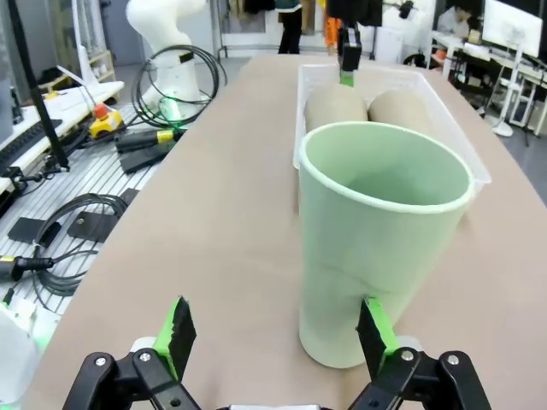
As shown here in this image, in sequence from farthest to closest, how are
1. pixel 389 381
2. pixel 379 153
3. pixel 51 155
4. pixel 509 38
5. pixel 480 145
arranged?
pixel 509 38, pixel 51 155, pixel 480 145, pixel 379 153, pixel 389 381

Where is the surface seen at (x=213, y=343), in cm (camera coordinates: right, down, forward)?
(-5.0, 10.4, 23.3)

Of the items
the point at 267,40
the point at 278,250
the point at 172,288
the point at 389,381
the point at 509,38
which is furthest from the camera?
the point at 267,40

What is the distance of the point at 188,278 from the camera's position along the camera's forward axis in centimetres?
28.1

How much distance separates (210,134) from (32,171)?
0.558m

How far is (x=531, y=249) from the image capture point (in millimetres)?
289

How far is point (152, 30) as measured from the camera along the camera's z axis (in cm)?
62.8

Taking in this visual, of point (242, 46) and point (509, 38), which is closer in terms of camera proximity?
point (509, 38)

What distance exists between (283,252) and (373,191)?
14.5 cm

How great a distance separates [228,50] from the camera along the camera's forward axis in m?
3.729

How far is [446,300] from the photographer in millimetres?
253

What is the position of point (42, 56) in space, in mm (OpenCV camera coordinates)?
(-2209, -1502, 2053)

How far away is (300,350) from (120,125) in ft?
2.681

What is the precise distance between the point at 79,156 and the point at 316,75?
0.675 meters

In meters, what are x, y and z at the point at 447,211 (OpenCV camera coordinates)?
(0.063, -0.001, 0.102)

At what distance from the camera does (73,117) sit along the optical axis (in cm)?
81.5

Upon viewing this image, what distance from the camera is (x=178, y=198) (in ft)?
1.204

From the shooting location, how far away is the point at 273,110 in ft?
1.802

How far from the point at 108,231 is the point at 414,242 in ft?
1.762

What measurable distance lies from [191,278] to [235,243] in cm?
6.0

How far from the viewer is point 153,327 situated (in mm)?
242

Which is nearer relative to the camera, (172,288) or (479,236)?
(172,288)

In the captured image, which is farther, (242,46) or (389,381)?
(242,46)
